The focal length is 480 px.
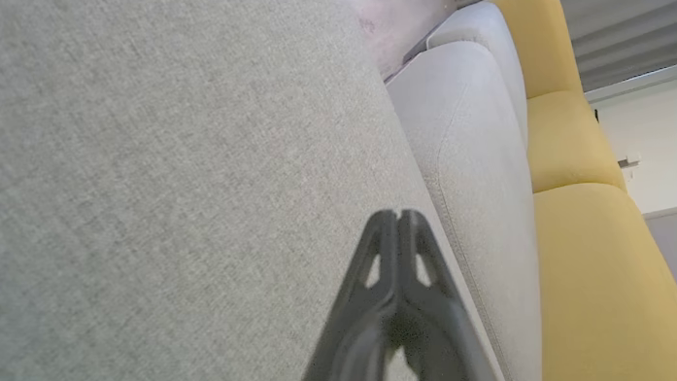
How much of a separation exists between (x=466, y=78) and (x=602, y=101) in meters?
2.531

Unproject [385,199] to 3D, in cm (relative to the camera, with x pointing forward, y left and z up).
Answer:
(30.3, -3.0, -0.6)

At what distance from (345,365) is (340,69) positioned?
0.253 metres

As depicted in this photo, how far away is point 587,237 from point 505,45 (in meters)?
1.050

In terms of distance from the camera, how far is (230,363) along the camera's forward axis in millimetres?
161

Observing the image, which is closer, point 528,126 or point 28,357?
point 28,357

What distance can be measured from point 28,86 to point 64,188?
2.7cm

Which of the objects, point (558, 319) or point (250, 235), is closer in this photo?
point (250, 235)

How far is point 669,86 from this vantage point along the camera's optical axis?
281.7cm

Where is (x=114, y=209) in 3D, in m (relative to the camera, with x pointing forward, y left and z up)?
(0.140, 0.062, -0.005)

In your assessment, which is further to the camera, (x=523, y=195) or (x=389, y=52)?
(x=389, y=52)

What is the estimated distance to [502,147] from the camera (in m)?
1.021

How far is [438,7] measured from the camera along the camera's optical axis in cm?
271.5

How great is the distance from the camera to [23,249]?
11.9 centimetres

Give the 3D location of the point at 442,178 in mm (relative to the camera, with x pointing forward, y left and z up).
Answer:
(636, -141, 17)

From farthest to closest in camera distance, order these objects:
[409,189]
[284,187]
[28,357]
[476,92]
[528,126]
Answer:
[528,126] → [476,92] → [409,189] → [284,187] → [28,357]

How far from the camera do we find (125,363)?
13.3 cm

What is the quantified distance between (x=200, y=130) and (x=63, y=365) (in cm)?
8.5

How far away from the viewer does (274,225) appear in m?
0.196

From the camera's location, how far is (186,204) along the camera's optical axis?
16.1 centimetres

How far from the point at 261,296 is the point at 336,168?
0.095 meters

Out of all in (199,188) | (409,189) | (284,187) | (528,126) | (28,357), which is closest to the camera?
(28,357)

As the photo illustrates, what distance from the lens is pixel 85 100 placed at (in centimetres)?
14.1
